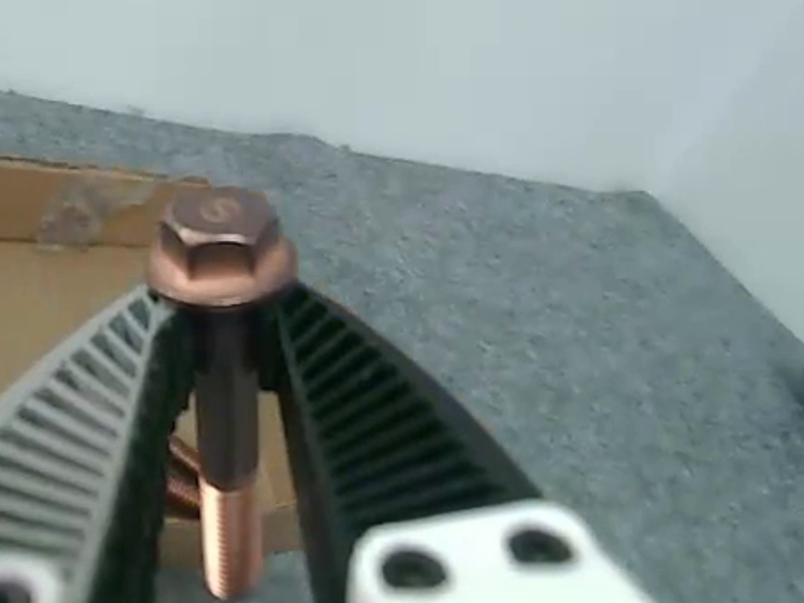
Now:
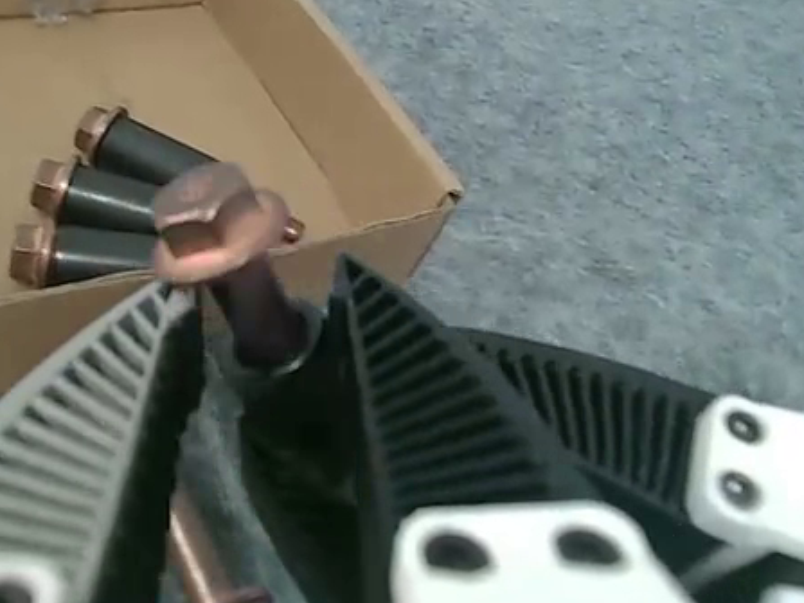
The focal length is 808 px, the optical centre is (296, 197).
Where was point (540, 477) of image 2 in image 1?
on the gripper
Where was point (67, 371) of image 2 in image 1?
on the gripper
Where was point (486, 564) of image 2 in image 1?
on the gripper
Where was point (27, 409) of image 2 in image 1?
on the gripper
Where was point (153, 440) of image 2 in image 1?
on the gripper
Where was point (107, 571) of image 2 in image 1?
on the gripper
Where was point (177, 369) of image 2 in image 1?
on the gripper
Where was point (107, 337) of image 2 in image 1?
on the gripper
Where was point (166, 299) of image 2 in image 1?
on the gripper
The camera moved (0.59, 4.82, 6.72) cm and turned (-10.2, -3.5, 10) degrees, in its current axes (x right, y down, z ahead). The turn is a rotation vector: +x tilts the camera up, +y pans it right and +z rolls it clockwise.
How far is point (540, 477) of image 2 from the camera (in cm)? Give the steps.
Match in image 1: it moves with the camera, so can't triangulate
Depth ≈ 8.1 cm
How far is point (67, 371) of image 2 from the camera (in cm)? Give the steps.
Match in image 1: it moves with the camera, so can't triangulate
Depth ≈ 10.3 cm
